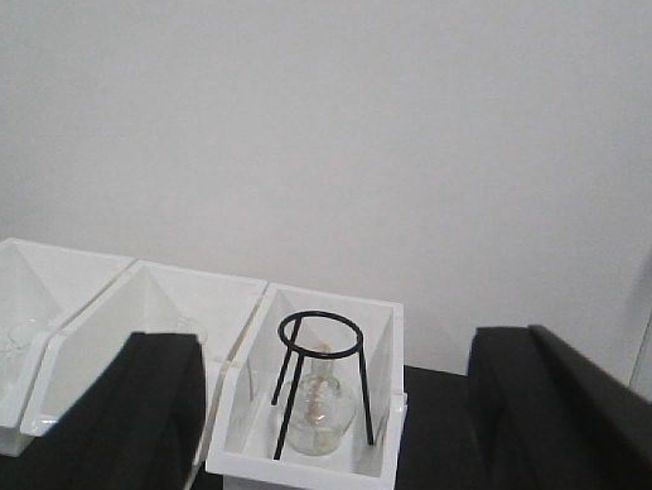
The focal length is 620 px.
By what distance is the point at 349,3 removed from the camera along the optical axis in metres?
0.660

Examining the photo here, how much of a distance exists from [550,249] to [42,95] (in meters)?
0.626

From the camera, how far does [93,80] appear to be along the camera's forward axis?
73.0 centimetres

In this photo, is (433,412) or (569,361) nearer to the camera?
(569,361)

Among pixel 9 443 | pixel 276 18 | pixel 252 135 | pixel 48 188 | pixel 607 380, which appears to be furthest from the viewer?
pixel 48 188

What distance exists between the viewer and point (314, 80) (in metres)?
0.694

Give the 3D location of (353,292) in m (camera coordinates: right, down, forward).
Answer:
(0.035, 0.059, 0.780)

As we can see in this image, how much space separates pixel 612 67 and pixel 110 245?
24.61 inches

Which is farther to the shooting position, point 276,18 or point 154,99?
point 154,99

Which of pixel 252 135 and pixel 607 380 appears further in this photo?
pixel 252 135

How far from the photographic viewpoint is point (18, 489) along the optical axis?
0.072 metres

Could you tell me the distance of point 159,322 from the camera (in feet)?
2.420

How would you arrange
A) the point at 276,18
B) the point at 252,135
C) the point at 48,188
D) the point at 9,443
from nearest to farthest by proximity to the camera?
the point at 9,443 < the point at 276,18 < the point at 252,135 < the point at 48,188

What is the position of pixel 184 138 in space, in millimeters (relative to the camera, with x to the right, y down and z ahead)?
(-167, -127, 739)

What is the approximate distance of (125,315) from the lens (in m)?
0.687

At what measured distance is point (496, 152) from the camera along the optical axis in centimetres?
69.5

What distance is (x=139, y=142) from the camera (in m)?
0.749

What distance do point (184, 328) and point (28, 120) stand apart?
0.317 metres

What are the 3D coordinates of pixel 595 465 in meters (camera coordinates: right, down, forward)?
(0.034, 0.027, 0.080)

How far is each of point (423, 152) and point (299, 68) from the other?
0.169 meters

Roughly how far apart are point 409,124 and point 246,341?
0.300m

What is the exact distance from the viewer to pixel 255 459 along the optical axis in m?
0.523

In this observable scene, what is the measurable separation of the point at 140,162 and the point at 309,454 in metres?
0.392
